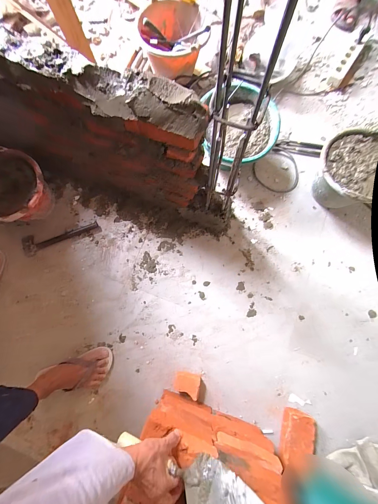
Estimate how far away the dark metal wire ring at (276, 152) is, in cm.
88.3
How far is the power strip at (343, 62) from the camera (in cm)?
96.3
